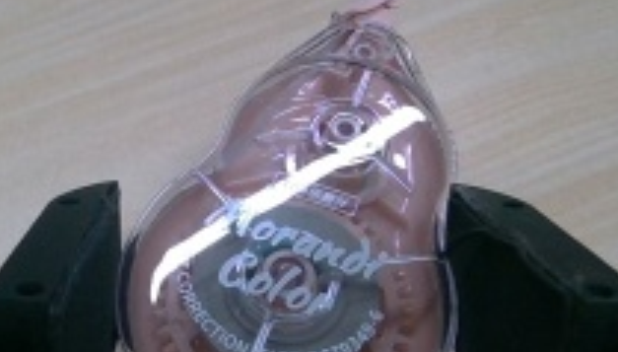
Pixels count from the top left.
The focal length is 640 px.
What distance separates the surface at (530, 90) from the pink correction tape dispenser at (291, 276)? Round it.
My estimate is 10 centimetres.
Distance from camera to the pink correction tape dispenser at (291, 276): does it exceed 14 centimetres?
No
Please report the distance between the lens and the surface at (149, 72). Round it.
The camera is 15 centimetres from the surface at (149, 72).
From where the camera sits, does the surface at (504, 134) lie nearer than the surface at (483, 10)?
Yes
Measure the straight-line distance from the surface at (199, 155) to the surface at (483, 10). Round it.
I'd say 9 centimetres.
How far away does the surface at (320, 279) sit from the point where this was shot? Round it.
It's about 9 centimetres away.
Report the depth value at the surface at (199, 155). Round it.
It's about 14 centimetres away.
